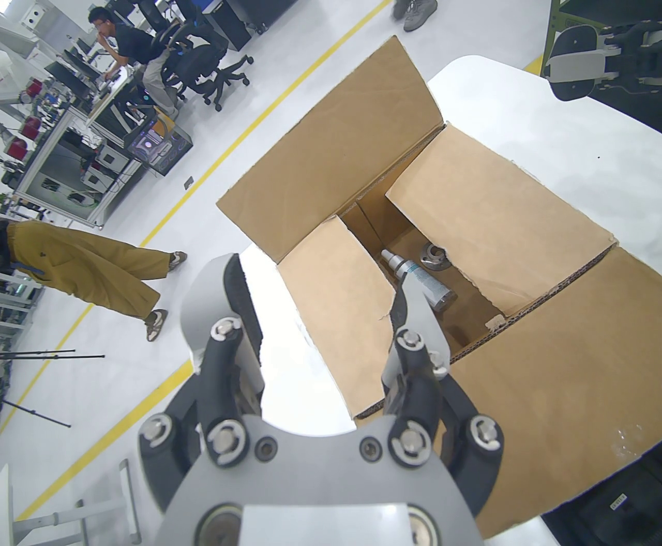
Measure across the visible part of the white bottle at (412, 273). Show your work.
Actual size ≈ 14.0 cm
Edge pixels: (385, 249), (448, 305)
Size in pixels = √((448 - 385)² + (305 - 249)²) = 84 px
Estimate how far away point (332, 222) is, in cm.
34.9
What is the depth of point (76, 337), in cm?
238.4
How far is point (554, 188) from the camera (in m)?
0.37
